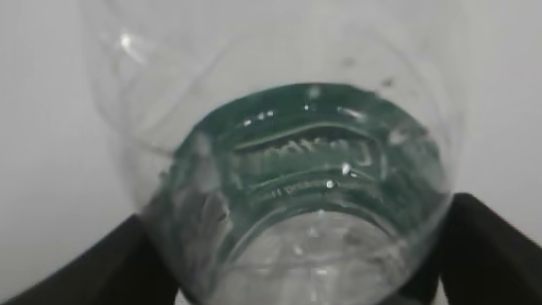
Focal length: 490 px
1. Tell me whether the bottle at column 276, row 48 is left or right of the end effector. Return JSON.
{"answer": "left"}
